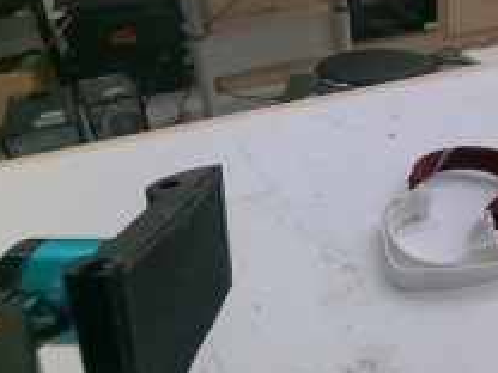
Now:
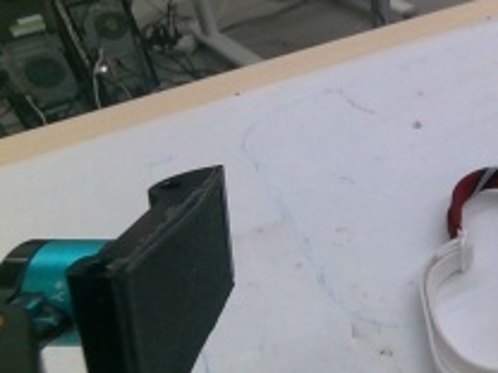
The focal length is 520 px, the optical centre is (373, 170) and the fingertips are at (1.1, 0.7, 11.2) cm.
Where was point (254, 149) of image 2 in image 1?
[249, 150]
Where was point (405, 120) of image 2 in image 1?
[381, 132]
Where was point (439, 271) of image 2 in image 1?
[398, 211]
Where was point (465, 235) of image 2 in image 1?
[422, 186]
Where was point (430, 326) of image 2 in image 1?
[387, 242]
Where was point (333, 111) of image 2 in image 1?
[320, 128]
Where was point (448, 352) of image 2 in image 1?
[401, 255]
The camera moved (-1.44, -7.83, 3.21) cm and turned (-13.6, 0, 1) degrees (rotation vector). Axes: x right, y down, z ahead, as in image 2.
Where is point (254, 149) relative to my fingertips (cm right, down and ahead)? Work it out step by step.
Match in image 1: (249, 150)
Lens distortion: small
With the camera's turn undone = (249, 150) rotated by (13.6, 0, -1) degrees = (243, 25)
Disparity in y = 25 - 149 = -124 px
Pixels from centre = 25 - 170 = -145 px
Depth = (focal length × move down - pixels from centre × move ahead) / disparity = (520 × (-7.83) - (-145) × 3.21) / (-124) = (-4071.6 - (-465.45)) / (-124) = -3606.15 / (-124) = 29.1 cm
Right of the camera = (x - centre x) × depth / focal length = (254 - 373) × 29.1 / 520 = -6.7 cm
Down from the camera = (y - centre y) × depth / focal length = (149 - 170) × 29.1 / 520 = -1.2 cm
From the fingertips = (right, down, depth) - fingertips = (-6.7, -1.2, 29.1) - (1.1, 0.7, 11.2) = (-7.8, -1.9, 17.9) cm
If I closed now, would that point be between the fingertips? no
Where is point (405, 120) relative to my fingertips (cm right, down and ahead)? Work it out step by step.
Match in image 1: (381, 132)
Lens distortion: small
With the camera's turn undone = (381, 132) rotated by (13.6, 0, -1) degrees = (380, 3)
Disparity in y = 3 - 120 = -117 px
Pixels from centre = 3 - 170 = -167 px
Depth = (focal length × move down - pixels from centre × move ahead) / disparity = (520 × (-7.83) - (-167) × 3.21) / (-117) = (-4071.6 - (-536.07)) / (-117) = -3535.53 / (-117) = 30.2 cm
Right of the camera = (x - centre x) × depth / focal length = (405 - 373) × 30.2 / 520 = 1.9 cm
Down from the camera = (y - centre y) × depth / focal length = (120 - 170) × 30.2 / 520 = -2.9 cm
From the fingertips = (right, down, depth) - fingertips = (1.9, -2.9, 30.2) - (1.1, 0.7, 11.2) = (0.8, -3.6, 19.0) cm
If I closed now, would that point be between the fingertips? no
